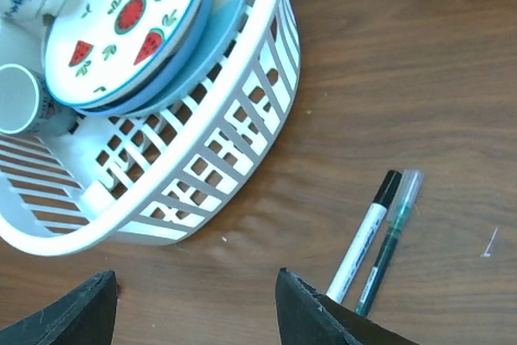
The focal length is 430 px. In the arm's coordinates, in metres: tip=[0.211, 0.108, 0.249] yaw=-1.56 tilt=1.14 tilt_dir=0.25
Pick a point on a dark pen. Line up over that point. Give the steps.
Dark pen: at (387, 243)
Going straight down, the gripper lands at: (325, 301)
Gap right in the picture ~ 0.052 m
Gap up in the picture ~ 0.043 m
Picture right, in the arm's axes = (cos(yaw), sin(yaw)) = (cos(-1.56), sin(-1.56)) = (0.011, -1.000)
Picture up, in the arm's axes = (-sin(yaw), cos(yaw)) = (1.000, 0.011)
Move = gap right * picture right + gap up * picture up = 0.052 * (0.011, -1.000) + 0.043 * (1.000, 0.011) = (0.044, -0.052) m
Target = tip + move = (0.211, 0.108) + (0.044, -0.052) = (0.255, 0.056) m
Length of the move = sqrt(0.044**2 + (-0.052)**2) = 0.068 m
Already lined up (within 0.02 m)? 0.068 >= 0.02, so no
